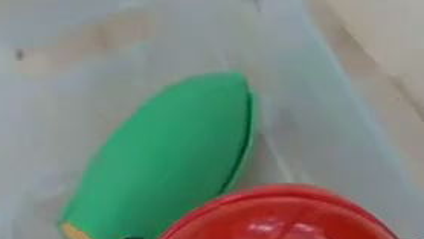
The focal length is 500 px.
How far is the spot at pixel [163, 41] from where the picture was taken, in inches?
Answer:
10.1 inches
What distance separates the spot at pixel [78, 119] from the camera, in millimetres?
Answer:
238 millimetres
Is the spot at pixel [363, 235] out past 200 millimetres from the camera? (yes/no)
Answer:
No
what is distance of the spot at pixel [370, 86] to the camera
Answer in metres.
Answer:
0.224 metres
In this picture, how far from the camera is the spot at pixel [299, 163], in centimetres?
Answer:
20.7 centimetres
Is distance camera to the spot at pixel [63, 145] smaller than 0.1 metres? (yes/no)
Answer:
No
